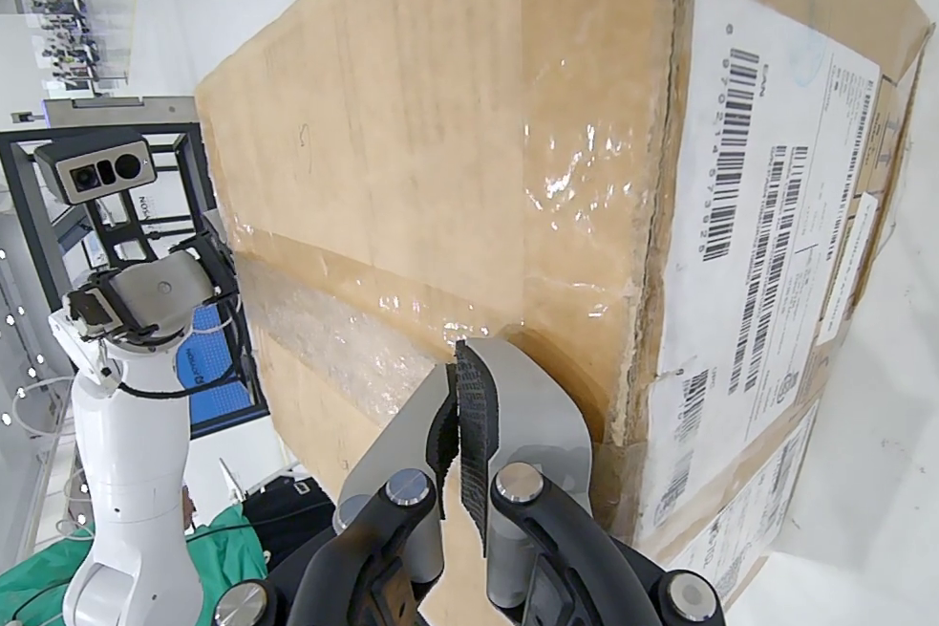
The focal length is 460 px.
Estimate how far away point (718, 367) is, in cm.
10.2
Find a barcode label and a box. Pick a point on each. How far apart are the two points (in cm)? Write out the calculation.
Barcode label: at (742, 66), depth: about 6.9 cm
Box: at (602, 122), depth: about 6.8 cm
Difference across the image: about 2.6 cm
Depth difference = 6.9 - 6.8 = 0.1 cm
Total distance = sqrt(difference across the image^2 + depth difference^2) = sqrt(2.6^2 + 0.1^2) = 2.6 cm
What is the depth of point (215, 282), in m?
0.336
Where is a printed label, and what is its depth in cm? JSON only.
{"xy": [780, 101], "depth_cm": 8.1}
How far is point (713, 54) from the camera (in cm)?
6.4
